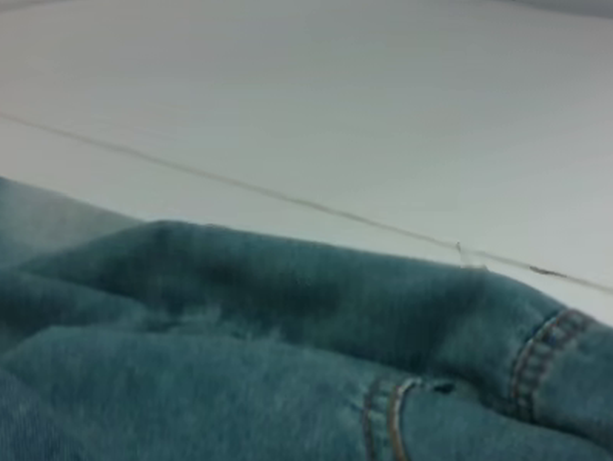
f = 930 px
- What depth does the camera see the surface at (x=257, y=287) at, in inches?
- 12.9 in
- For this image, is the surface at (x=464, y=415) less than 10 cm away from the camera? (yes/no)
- no
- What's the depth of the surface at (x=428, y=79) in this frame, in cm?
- 73.0 cm
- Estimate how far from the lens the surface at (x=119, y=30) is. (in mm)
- 886 mm
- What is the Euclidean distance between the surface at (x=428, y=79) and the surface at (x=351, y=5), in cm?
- 30.1 cm
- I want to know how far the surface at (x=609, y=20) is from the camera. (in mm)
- 927 mm
